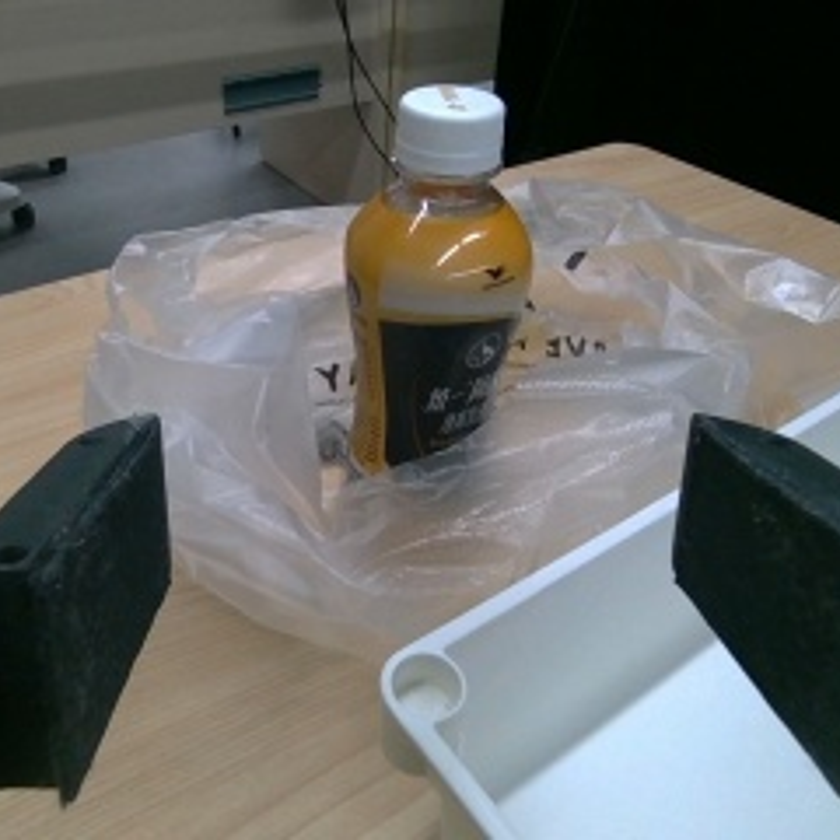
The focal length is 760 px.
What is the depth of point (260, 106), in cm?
149.3
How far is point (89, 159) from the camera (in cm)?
212.2
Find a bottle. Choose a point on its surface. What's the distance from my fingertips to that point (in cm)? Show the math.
Where the fingertips would meet: pixel (408, 471), depth ≈ 11.4 cm
Bottle: pixel (439, 253), depth ≈ 21.4 cm
Forward = object depth - fingertip depth = 21.4 - 11.4 = 10.0 cm
Right of the fingertips ≈ 1.7 cm
Down from the fingertips ≈ -5.5 cm
Straight-line distance = √(forward² + right² + down²) = √(10.0² + 1.7² + (-5.5)²) = 11.5 cm
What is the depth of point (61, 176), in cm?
203.5
